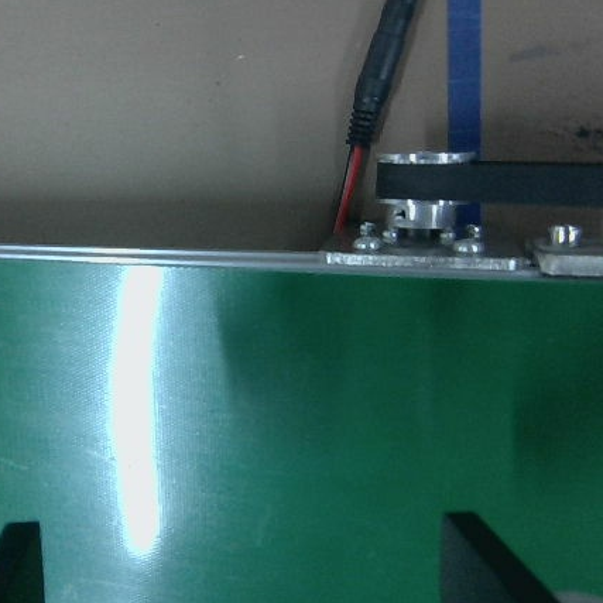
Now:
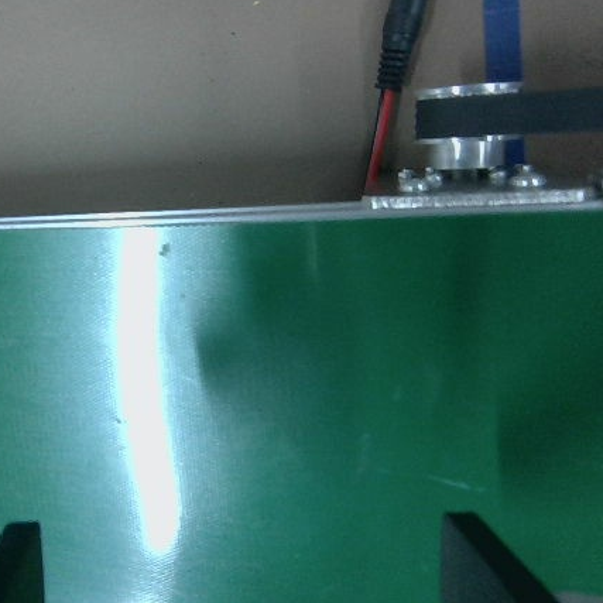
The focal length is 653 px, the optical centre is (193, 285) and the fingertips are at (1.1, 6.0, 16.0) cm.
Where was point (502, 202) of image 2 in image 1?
[442, 266]
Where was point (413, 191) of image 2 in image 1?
[365, 249]
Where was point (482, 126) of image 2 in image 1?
[435, 192]
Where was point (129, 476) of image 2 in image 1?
[114, 483]
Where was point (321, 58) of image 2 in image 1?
[297, 112]
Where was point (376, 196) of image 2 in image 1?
[331, 252]
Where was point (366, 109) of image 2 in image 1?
[336, 161]
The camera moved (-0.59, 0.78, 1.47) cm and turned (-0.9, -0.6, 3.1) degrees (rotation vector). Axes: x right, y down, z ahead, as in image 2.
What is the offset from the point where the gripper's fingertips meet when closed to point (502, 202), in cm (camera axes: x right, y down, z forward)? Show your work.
Match in image 1: (442, 266)
Lens distortion: small
Without the rotation = (442, 266) rotated by (0.9, 0.6, -3.1) degrees = (448, 242)
Disparity in x = 448 - 502 = -54 px
Pixels from centre = 448 - 193 = 255 px
Depth = (focal length * move right - pixels from centre * move ahead) / disparity = (653 * (-0.59) - 255 * 1.47) / (-54) = (-385.27 - 374.85) / (-54) = -760.12 / (-54) = 14.1 cm
Right of the camera = (x - centre x) * depth / focal length = (502 - 193) * 14.1 / 653 = 6.7 cm
Down from the camera = (y - centre y) * depth / focal length = (202 - 285) * 14.1 / 653 = -1.8 cm
Offset = (right, down, depth) - fingertips = (6.7, -1.8, 14.1) - (1.1, 6.0, 16.0) = (5.6, -7.8, -1.9) cm
Between the fingers? no
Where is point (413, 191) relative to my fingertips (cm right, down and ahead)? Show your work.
Match in image 1: (365, 249)
Lens distortion: small
Without the rotation = (365, 249) rotated by (0.9, 0.6, -3.1) degrees = (370, 229)
Disparity in x = 370 - 413 = -43 px
Pixels from centre = 370 - 193 = 177 px
Depth = (focal length * move right - pixels from centre * move ahead) / disparity = (653 * (-0.59) - 177 * 1.47) / (-43) = (-385.27 - 260.19) / (-43) = -645.46 / (-43) = 15.0 cm
Right of the camera = (x - centre x) * depth / focal length = (413 - 193) * 15.0 / 653 = 5.1 cm
Down from the camera = (y - centre y) * depth / focal length = (191 - 285) * 15.0 / 653 = -2.2 cm
Offset = (right, down, depth) - fingertips = (5.1, -2.2, 15.0) - (1.1, 6.0, 16.0) = (4.0, -8.2, -1.0) cm
Between the fingers? no
